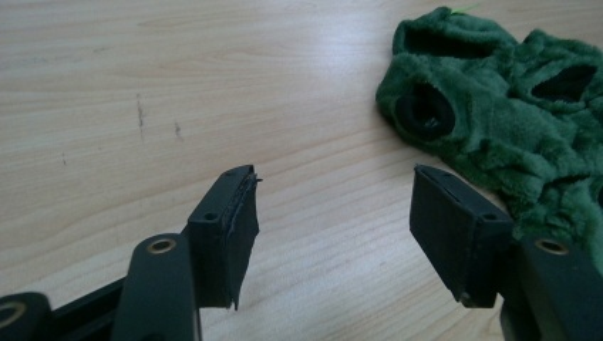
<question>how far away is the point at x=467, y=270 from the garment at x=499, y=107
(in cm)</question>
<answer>About 15.7 cm</answer>
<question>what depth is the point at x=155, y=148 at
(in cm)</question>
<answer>About 18.7 cm</answer>
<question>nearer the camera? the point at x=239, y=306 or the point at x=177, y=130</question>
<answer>The point at x=239, y=306</answer>
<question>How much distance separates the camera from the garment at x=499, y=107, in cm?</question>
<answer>About 19.1 cm</answer>
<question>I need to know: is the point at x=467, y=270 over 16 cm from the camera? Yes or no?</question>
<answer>No</answer>
